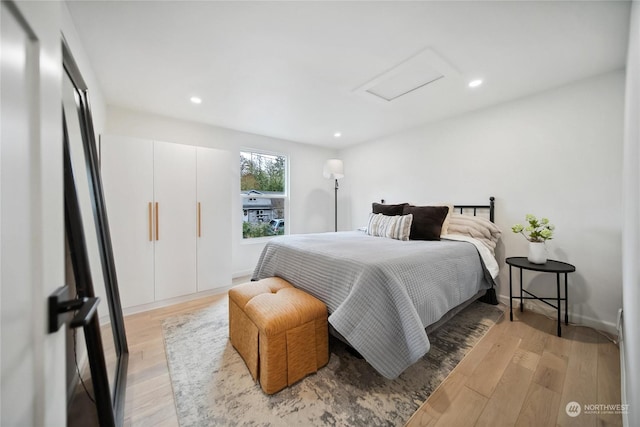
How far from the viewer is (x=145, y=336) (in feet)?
6.83

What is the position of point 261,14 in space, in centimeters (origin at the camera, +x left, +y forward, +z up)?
(37, 150, 126)

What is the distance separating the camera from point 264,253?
8.44ft

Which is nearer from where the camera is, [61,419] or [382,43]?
[61,419]

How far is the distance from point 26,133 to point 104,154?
8.05ft

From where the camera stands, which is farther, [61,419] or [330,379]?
[330,379]

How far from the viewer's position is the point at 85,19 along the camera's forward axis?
5.00 feet

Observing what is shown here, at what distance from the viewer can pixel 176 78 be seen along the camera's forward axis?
2.21 meters

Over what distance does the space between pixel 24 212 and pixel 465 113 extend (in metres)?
3.79

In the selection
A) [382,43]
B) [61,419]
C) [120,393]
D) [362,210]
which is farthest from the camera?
[362,210]

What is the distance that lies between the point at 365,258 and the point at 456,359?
3.33ft

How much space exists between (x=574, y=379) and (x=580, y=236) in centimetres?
140

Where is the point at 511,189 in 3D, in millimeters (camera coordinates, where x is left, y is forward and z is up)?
(-2179, 2697, 273)

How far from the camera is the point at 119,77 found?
2.18 meters

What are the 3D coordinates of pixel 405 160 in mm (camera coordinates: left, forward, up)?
(-1354, 3754, 839)

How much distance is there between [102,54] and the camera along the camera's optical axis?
1.86 meters

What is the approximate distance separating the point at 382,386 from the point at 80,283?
1.73m

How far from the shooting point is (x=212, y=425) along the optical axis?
1246 millimetres

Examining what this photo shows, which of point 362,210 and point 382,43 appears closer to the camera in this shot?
point 382,43

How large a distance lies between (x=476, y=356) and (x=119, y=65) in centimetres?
372

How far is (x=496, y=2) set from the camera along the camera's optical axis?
55.6 inches

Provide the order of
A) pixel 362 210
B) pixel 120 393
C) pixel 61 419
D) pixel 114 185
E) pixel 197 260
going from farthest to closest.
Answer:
pixel 362 210, pixel 197 260, pixel 114 185, pixel 120 393, pixel 61 419

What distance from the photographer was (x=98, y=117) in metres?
2.32
